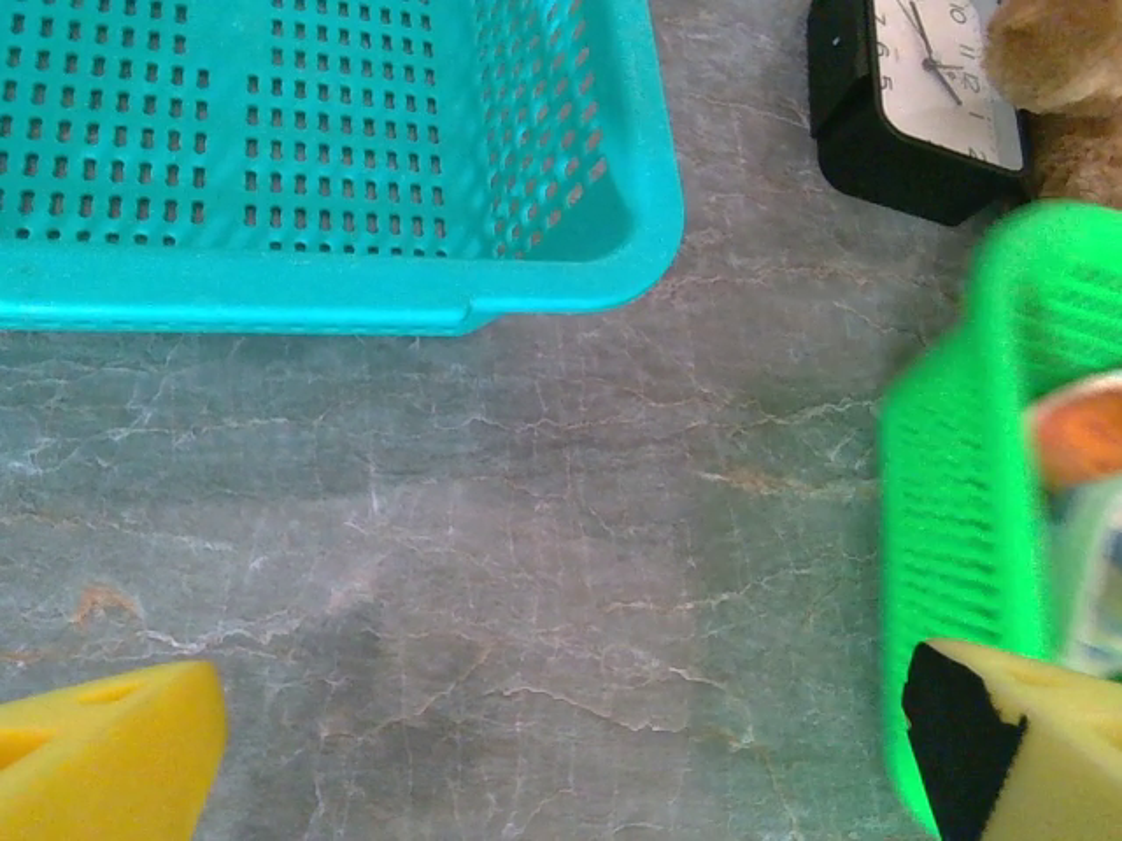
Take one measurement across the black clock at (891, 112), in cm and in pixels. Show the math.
Real size ≈ 10.8 cm
Opposite edges: (810, 112), (1017, 112)
Apparent size = 1017 - 810 = 207 px
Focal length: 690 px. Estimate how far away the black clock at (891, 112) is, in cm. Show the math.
Depth = focal length × real size / apparent size = 690 × 10.8 / 207 = 36.0 cm
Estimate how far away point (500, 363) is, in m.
0.276
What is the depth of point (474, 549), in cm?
25.1
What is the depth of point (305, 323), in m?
0.154
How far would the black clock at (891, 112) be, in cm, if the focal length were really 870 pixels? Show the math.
Depth = focal length × real size / apparent size = 870 × 10.8 / 207 = 45.4 cm
